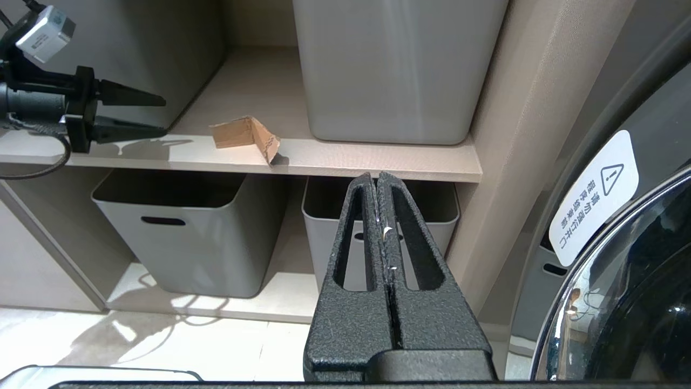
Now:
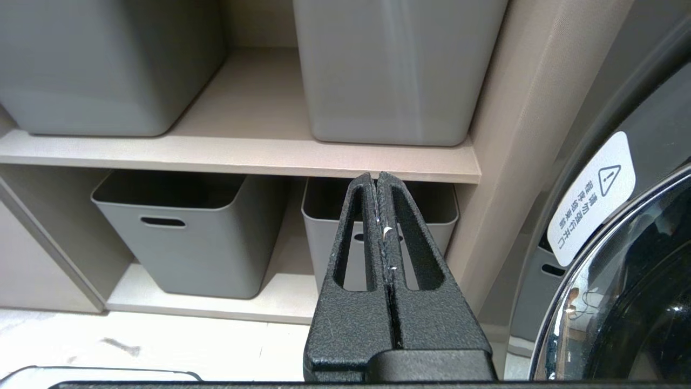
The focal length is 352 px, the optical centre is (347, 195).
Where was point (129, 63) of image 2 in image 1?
[129, 62]
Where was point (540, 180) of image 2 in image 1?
[541, 179]
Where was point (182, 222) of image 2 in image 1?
[182, 222]
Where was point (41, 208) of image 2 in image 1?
[41, 208]
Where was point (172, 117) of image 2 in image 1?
[172, 116]
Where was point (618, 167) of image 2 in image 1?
[621, 166]
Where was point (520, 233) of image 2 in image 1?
[521, 232]
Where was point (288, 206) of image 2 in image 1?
[288, 205]
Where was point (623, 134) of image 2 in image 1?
[626, 132]
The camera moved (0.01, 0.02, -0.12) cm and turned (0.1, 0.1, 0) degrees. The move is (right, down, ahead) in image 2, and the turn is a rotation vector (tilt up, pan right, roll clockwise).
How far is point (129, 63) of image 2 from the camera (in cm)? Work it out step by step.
In image 1: (129, 62)
Lens distortion: small
Corrected for the turn = (129, 62) rotated by (-0.1, -0.1, 0) degrees = (128, 63)
Disparity in x = 128 - 129 = -1 px, too small to triangulate
Estimated depth: about 45.4 cm
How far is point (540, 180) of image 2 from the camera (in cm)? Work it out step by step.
In image 1: (541, 179)
Lens distortion: small
Corrected for the turn = (541, 179) rotated by (-0.1, -0.1, 0) degrees = (540, 180)
Disparity in x = 540 - 540 = 0 px, too small to triangulate
Estimated depth: about 40.9 cm
